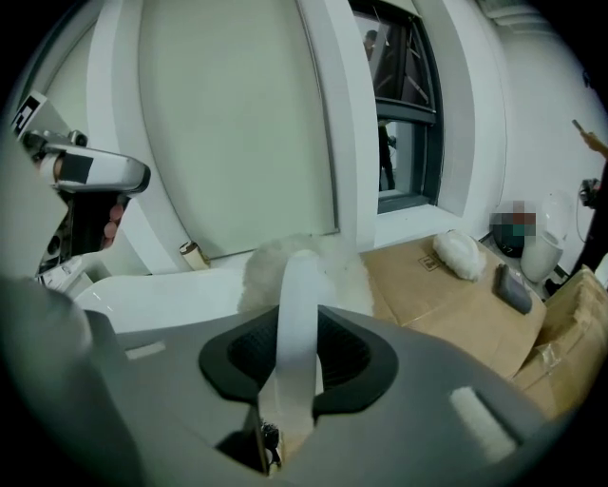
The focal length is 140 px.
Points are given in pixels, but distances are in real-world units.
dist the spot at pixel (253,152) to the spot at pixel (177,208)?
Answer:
19.1 inches.
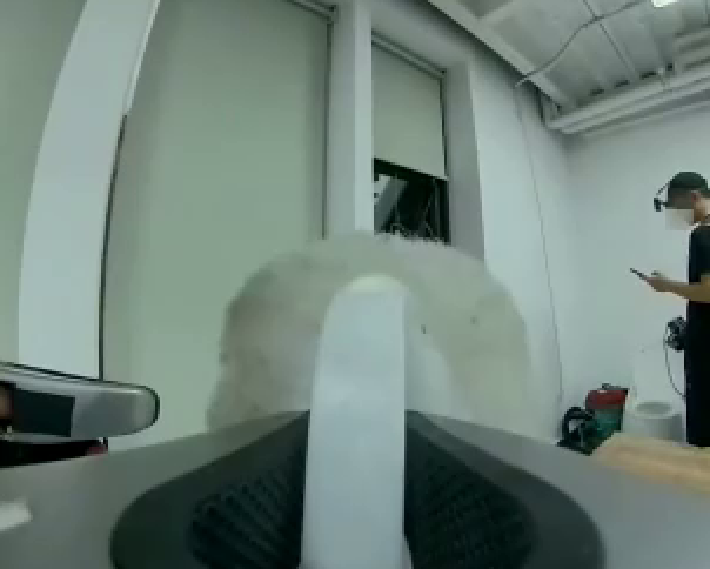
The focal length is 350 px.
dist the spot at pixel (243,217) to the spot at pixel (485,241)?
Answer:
48.9 inches.
